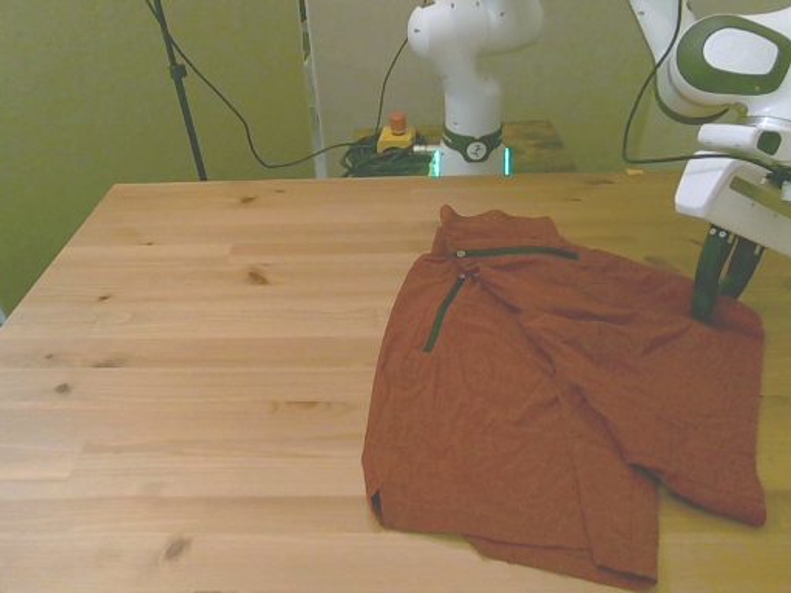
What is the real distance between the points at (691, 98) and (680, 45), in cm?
6.2
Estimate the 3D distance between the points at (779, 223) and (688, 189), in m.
0.132
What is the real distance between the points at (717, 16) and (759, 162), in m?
0.163
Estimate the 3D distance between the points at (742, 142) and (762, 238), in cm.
12.6
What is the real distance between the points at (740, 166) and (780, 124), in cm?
6.4
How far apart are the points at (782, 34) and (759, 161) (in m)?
0.134
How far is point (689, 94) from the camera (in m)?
0.673
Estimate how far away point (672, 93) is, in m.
0.710
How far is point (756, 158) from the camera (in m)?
0.609
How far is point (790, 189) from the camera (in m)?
0.640
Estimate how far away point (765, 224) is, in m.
0.653
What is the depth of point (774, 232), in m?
0.662
